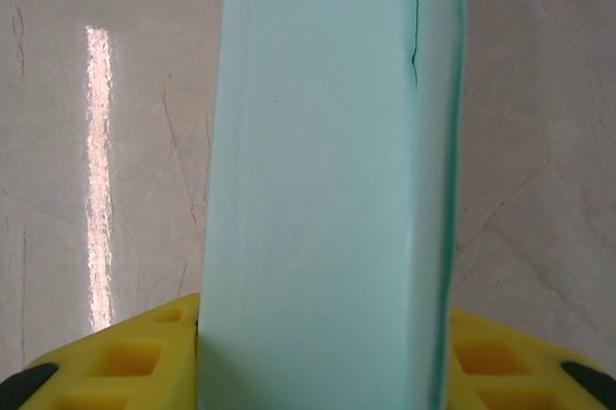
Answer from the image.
Operator: Depth to the box at pixel (326,178), please.
Robot: Approx. 0.069 m.
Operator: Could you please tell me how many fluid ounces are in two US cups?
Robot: Two US cups are equal to 16 US fluid ounces.
Operator: how far is the box at pixel (326,178) off the gripper centerline, left or right?
Robot: 0.003 m to the right.
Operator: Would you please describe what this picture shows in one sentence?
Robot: A pale mint-green, box-like object sits between two yellow gripper fingers above a shiny, scuffed grey surface.
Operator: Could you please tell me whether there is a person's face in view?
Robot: No, there isn't.
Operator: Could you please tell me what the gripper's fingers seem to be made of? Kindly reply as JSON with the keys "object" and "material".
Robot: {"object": "gripper fingers", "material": "plastic or a similar flexible material"}
